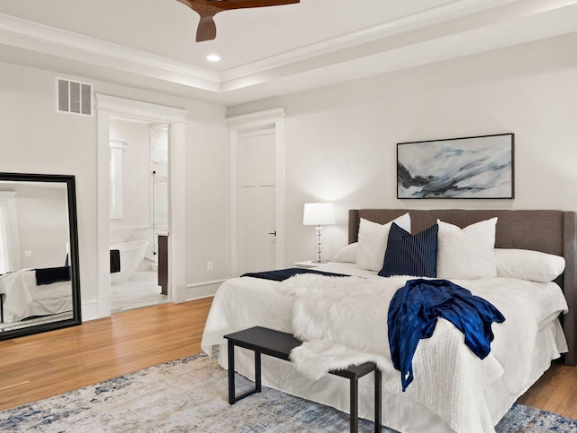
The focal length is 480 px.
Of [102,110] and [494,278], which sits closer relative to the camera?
[494,278]

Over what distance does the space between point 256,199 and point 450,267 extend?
10.5ft

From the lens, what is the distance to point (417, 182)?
14.5ft

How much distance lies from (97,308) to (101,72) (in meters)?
2.42

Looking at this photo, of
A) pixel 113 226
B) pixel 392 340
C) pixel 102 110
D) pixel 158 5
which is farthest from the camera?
pixel 113 226

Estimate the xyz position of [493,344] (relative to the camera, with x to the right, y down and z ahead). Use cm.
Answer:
(102, 64, 233)

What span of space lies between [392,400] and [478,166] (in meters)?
2.35

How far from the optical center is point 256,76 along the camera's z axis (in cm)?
521

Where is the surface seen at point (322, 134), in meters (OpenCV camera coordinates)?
(0.40, -0.91, 5.29)

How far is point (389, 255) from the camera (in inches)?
150

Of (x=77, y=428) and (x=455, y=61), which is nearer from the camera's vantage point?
(x=77, y=428)

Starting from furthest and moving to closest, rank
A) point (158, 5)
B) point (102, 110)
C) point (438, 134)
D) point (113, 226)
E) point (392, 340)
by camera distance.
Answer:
point (113, 226) → point (102, 110) → point (438, 134) → point (158, 5) → point (392, 340)

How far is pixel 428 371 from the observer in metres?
2.24

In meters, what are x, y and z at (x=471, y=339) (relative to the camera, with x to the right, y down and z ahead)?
(0.85, 0.57, 2.17)

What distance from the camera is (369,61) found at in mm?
4282

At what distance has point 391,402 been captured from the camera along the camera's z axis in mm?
2466

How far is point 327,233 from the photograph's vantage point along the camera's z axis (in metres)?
5.30

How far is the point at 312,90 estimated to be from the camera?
539 centimetres

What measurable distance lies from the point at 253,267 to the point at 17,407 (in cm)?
342

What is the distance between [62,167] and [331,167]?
2.74 metres

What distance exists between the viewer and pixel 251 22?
12.9 feet

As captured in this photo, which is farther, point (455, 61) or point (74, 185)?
point (74, 185)

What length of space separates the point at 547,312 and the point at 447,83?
2.19 m
